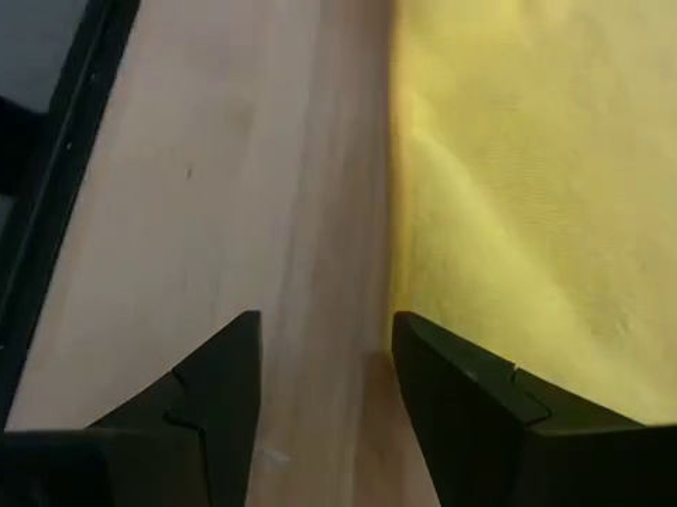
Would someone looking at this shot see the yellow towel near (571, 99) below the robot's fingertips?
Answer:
no
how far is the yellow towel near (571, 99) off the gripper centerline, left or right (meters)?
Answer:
right 0.081 m
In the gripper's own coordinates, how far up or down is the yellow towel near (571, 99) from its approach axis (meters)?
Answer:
up 0.050 m
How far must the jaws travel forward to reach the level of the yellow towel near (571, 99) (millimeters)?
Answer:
about 64 mm
